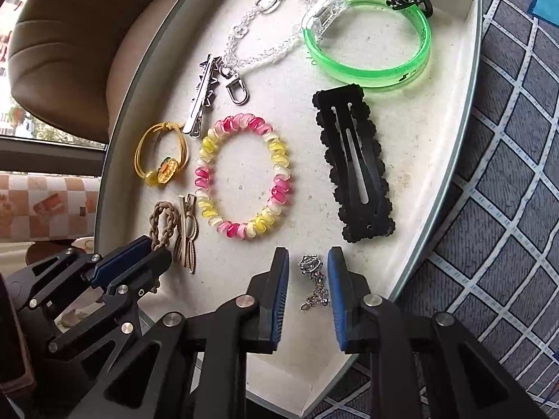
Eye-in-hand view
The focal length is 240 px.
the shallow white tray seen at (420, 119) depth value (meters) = 0.118
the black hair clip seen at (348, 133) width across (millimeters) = 26
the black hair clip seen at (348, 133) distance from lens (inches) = 4.8
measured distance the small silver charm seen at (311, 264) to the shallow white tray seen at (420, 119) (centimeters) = 10.1
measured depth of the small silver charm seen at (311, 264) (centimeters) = 13.1
